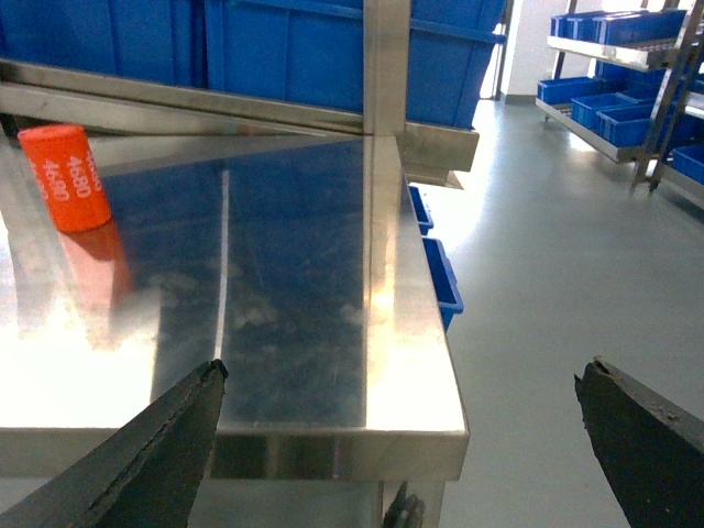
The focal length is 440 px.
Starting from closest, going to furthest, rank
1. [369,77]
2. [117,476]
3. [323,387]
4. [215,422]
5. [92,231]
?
1. [117,476]
2. [215,422]
3. [323,387]
4. [92,231]
5. [369,77]

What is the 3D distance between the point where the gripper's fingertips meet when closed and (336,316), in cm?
18.8

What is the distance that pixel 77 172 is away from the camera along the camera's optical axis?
373 mm

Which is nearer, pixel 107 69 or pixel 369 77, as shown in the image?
pixel 369 77

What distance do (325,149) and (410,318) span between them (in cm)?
41.3

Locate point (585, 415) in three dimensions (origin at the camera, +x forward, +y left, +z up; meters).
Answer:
(0.096, -0.050, -0.031)

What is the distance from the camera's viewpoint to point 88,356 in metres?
0.252

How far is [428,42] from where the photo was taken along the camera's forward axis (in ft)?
2.255

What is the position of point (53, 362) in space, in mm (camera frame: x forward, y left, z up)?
(248, 173, -50)

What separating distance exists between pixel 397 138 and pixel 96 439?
1.938ft

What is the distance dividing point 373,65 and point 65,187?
17.34 inches

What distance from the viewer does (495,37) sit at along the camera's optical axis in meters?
0.663

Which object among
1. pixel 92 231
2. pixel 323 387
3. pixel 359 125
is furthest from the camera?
pixel 359 125

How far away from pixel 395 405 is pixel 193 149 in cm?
54.1

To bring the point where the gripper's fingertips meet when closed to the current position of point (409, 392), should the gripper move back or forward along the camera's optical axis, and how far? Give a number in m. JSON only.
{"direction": "forward", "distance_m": 0.129}

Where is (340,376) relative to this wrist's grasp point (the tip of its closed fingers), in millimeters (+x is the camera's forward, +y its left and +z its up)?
(139, 19, -33)

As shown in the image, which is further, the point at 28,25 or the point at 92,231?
the point at 28,25

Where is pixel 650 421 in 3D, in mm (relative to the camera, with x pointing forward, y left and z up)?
(77, -51, -26)

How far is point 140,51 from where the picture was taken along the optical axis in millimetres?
746

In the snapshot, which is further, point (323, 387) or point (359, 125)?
point (359, 125)

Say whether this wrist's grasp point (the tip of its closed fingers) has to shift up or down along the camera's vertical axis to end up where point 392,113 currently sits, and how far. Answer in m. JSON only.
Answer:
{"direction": "up", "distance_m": 0.267}

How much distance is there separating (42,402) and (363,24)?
1.935 feet

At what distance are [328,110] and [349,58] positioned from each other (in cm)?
8.6

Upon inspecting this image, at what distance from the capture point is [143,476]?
7.4 centimetres

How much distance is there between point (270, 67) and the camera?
71.3cm

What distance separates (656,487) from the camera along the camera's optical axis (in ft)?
0.253

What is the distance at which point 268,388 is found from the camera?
232mm
